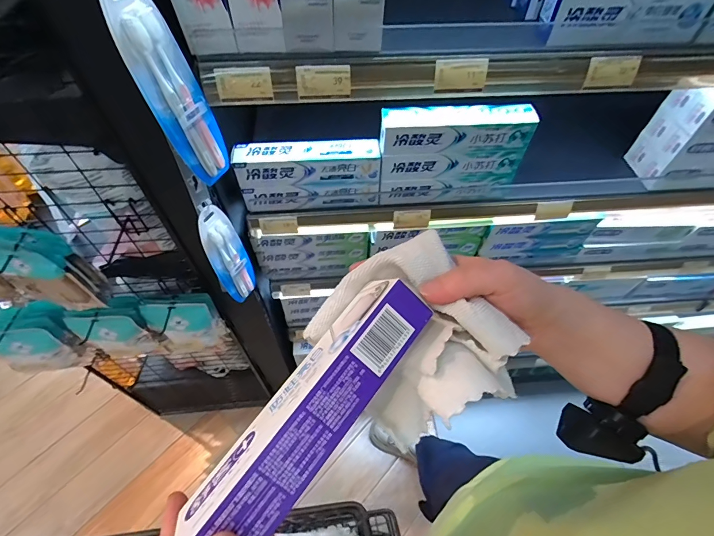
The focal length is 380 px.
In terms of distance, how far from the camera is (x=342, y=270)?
33.24 inches

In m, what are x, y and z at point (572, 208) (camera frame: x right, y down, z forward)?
(0.412, -0.113, 0.722)

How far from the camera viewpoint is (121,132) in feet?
1.59

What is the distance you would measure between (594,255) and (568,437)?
0.73 meters

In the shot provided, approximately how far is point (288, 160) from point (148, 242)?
0.989ft

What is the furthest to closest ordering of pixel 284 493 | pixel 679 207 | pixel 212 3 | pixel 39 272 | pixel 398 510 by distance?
pixel 398 510
pixel 679 207
pixel 39 272
pixel 212 3
pixel 284 493

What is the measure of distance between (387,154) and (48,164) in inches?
19.01

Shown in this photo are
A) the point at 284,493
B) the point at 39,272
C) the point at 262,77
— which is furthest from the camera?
the point at 39,272

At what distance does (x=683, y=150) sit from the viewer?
2.168ft

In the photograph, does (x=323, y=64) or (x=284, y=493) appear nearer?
(x=284, y=493)

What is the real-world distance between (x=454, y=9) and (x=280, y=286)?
71.2 centimetres

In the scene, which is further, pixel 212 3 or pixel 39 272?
pixel 39 272

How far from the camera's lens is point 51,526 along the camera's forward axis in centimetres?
134.4

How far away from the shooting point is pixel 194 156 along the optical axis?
0.47 meters

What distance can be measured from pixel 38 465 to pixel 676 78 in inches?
78.94

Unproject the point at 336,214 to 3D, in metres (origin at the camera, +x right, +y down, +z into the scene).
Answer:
(-0.037, -0.098, 0.687)

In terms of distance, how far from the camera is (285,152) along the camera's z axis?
1.953ft

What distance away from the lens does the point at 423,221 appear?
27.66 inches

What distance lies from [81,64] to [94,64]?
0.01m

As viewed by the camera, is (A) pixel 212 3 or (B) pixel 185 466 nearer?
(A) pixel 212 3

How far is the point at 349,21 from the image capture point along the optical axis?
0.43 metres

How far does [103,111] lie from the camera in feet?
1.51

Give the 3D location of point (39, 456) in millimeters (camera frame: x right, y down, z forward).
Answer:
(-1119, 665, 1337)
